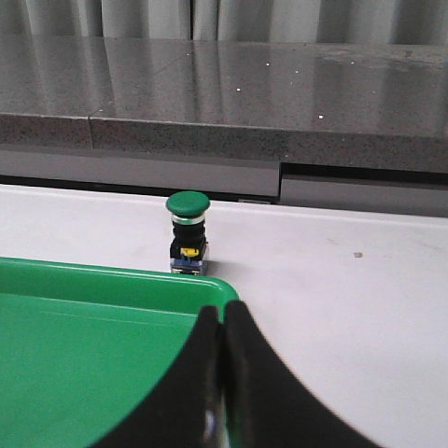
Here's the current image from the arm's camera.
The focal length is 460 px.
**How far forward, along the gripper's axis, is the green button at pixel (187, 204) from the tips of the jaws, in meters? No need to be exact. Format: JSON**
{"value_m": 0.27}

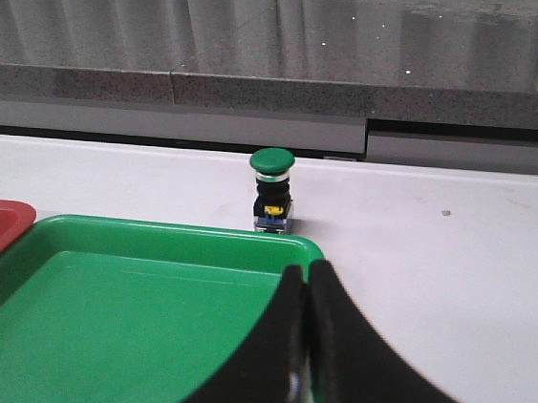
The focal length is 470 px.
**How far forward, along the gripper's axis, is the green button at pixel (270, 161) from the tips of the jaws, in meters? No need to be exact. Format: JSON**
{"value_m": 0.27}

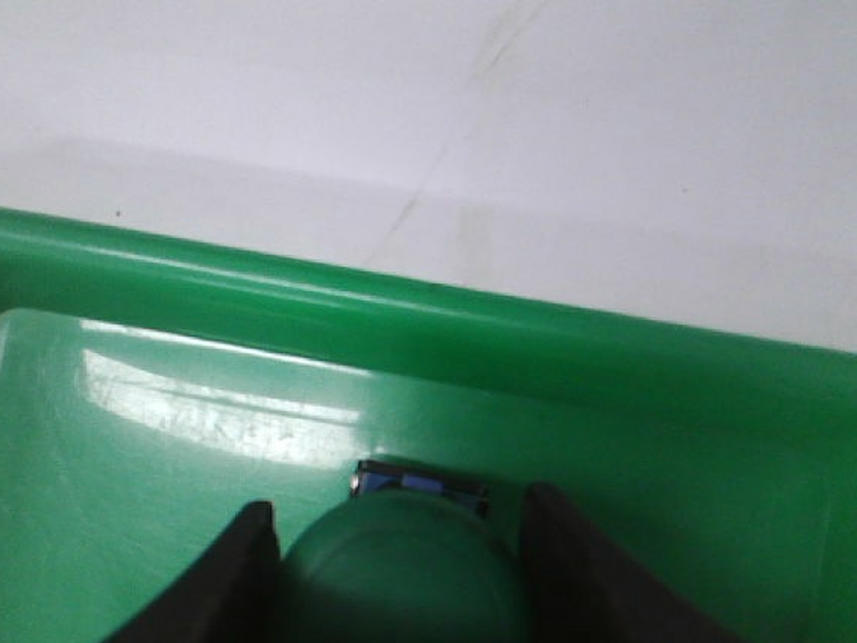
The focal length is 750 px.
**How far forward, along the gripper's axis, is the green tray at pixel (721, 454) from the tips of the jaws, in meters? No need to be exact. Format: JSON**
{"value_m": 0.06}

